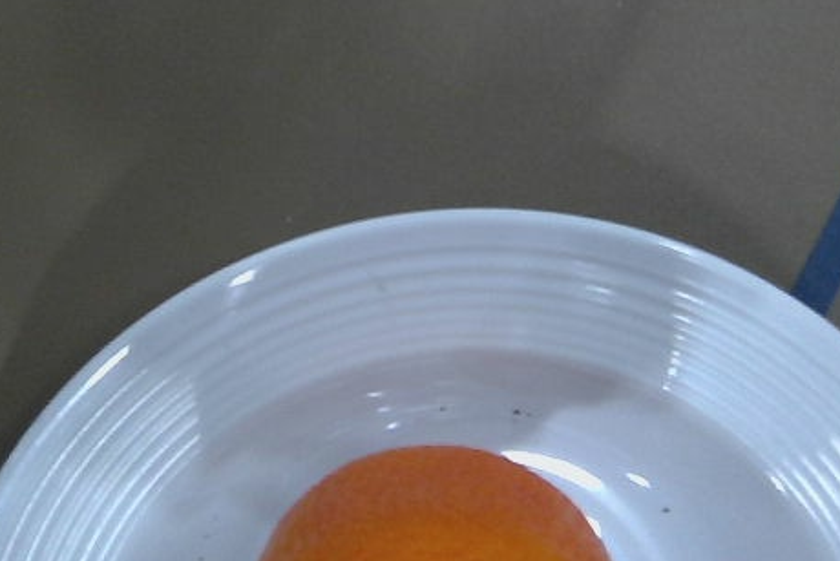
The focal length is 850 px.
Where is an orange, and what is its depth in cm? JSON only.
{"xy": [433, 541], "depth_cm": 12.9}
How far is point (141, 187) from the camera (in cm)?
19.7
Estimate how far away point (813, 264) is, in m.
0.20
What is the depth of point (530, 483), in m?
0.15
